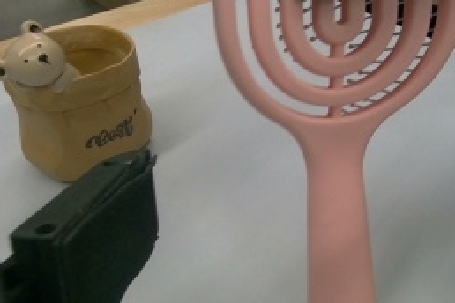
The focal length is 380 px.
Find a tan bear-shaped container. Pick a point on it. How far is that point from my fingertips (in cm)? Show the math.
Where the fingertips would meet: pixel (313, 170), depth ~ 11.4 cm
Tan bear-shaped container: pixel (83, 120), depth ~ 23.1 cm
Ahead = object depth - fingertip depth = 23.1 - 11.4 = 11.7 cm
Right of the fingertips ~ -12.9 cm
Down from the fingertips ~ -2.2 cm
Total distance = sqrt(ahead**2 + right**2 + down**2) = sqrt(11.7**2 + (-12.9)**2 + (-2.2)**2) = 17.6 cm
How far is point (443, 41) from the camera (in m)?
0.110
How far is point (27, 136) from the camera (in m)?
0.241
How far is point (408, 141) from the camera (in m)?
0.322
